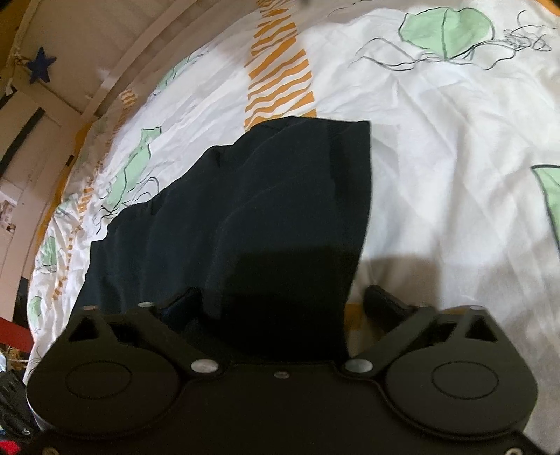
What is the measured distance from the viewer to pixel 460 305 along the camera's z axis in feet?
0.299

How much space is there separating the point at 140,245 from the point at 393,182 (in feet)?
0.669

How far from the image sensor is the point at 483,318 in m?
0.066

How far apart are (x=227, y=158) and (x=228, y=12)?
0.926 meters

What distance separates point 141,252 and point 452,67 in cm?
28.6

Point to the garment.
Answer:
(252, 209)

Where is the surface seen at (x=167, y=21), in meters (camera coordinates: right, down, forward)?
(-0.506, -0.906, 0.779)

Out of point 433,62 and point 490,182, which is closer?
point 490,182

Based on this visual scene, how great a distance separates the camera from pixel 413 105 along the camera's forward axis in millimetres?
145

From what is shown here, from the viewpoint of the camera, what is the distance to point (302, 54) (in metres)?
0.271

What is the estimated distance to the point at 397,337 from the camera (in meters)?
0.066

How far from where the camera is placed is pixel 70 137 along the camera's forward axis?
3.441 feet

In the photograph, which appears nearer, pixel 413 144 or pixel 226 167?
pixel 413 144

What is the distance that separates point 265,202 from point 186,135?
12.96 inches

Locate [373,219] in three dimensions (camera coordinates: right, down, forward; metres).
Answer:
(0.047, -0.005, 0.132)

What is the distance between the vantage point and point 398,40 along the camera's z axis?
17.8cm

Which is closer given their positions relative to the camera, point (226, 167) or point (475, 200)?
point (475, 200)

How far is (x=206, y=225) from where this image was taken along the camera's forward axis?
0.157 metres
